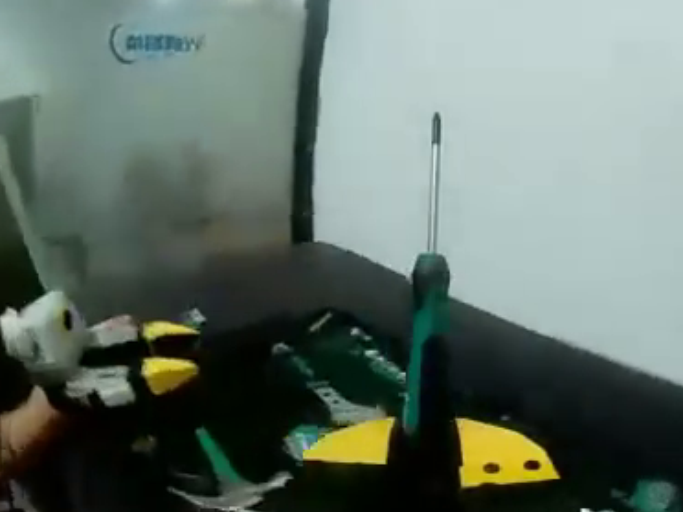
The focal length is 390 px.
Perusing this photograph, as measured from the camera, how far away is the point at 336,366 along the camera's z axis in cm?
45.3

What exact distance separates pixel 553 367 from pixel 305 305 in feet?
1.353

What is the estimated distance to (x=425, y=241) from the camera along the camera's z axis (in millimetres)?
772

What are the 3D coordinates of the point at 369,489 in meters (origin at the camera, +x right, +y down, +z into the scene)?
(0.003, 0.049, 0.072)

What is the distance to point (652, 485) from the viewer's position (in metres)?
0.211

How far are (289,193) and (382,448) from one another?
105.5 centimetres

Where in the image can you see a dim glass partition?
[87,43]

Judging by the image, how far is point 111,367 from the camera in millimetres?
314

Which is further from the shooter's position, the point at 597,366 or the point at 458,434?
the point at 597,366

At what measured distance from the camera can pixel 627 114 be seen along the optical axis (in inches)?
15.68

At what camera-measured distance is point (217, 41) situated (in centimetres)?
84.4

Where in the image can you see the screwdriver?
(428,300)

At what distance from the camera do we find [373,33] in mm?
789

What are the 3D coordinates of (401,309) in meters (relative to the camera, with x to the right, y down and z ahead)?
(0.102, 0.093, 0.664)

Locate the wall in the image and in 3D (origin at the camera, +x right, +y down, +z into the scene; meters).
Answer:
[672, 81], at (0.417, -0.234, 0.329)

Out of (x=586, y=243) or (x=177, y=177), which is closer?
(x=586, y=243)

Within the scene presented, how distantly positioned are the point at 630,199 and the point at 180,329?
57.7 centimetres

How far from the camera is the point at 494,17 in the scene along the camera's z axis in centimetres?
53.5

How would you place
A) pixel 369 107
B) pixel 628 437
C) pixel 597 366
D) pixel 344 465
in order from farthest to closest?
pixel 369 107
pixel 597 366
pixel 628 437
pixel 344 465

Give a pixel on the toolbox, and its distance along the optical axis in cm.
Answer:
[340,369], 44.7 cm

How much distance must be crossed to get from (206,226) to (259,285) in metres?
0.331
